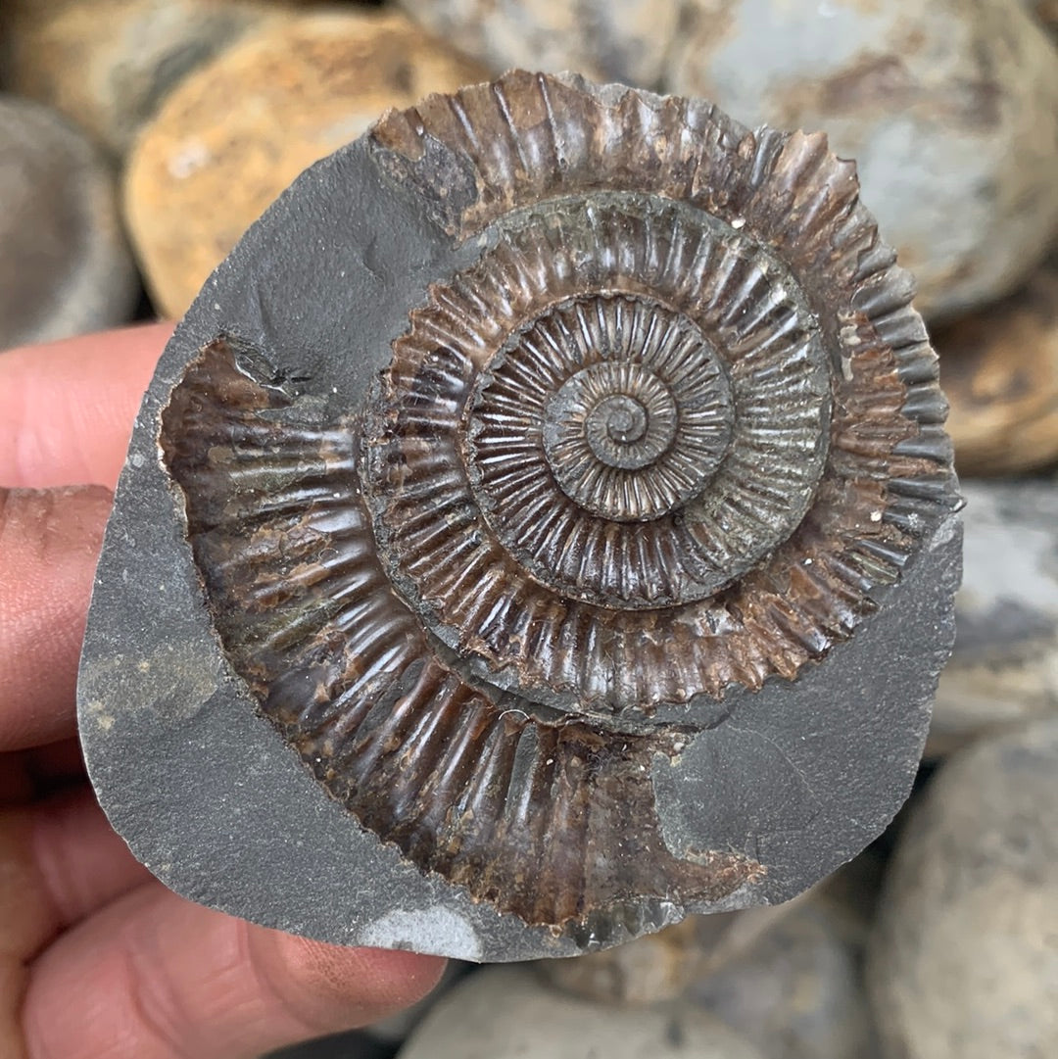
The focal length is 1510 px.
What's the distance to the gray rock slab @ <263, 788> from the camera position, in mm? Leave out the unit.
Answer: 140
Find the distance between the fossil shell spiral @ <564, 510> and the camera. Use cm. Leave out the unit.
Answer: 13.3
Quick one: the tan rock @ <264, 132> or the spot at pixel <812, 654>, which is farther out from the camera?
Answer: tan rock @ <264, 132>
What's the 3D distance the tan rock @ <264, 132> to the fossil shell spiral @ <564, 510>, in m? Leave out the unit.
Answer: 0.088
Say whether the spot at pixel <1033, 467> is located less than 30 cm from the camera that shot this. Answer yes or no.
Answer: Yes.
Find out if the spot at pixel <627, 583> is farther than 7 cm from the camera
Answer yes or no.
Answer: Yes.
